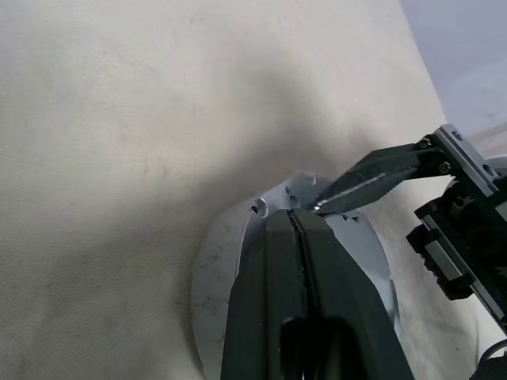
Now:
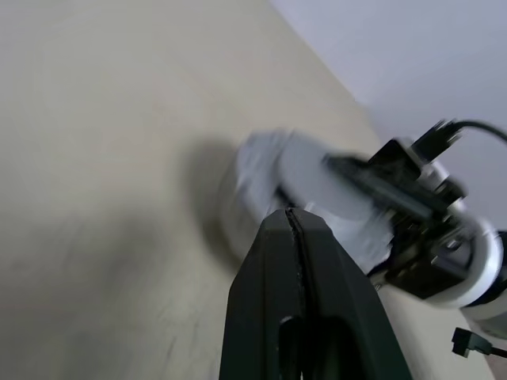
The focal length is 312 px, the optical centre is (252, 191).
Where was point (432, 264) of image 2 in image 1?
moved
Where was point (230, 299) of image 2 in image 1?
on the gripper
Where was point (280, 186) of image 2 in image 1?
moved
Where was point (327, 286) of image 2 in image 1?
on the gripper
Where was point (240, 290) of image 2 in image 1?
on the gripper
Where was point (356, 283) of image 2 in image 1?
on the gripper
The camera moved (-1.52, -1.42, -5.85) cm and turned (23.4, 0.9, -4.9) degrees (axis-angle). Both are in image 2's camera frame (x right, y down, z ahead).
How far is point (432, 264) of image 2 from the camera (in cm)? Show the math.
Same point in image 1: it moved, so can't triangulate
Depth ≈ 18.8 cm
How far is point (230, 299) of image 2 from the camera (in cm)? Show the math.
Same point in image 1: it moves with the camera, so can't triangulate
Depth ≈ 6.5 cm
